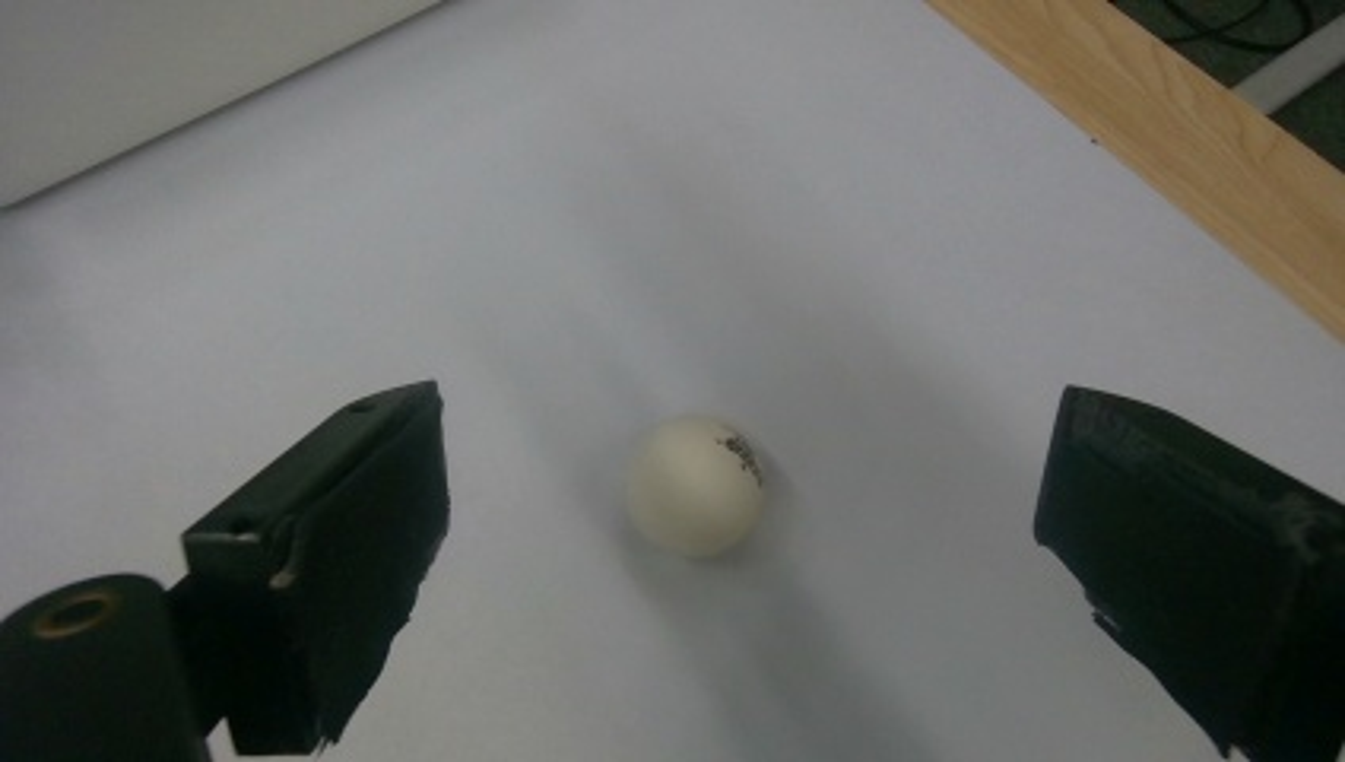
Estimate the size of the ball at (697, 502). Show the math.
True size ≈ 3.8 cm
Endpoints: (697, 417), (697, 557)
Apparent size = 557 - 417 = 140 px
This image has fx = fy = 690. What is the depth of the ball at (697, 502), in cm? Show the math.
Distance = focal length × true size / apparent size = 690 × 3.8 / 140 = 18.7 cm
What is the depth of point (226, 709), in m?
0.062
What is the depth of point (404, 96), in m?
0.275
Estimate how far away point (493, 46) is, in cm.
28.6
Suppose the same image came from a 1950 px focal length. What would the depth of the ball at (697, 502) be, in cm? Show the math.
Distance = focal length × true size / apparent size = 1950 × 3.8 / 140 = 52.9 cm
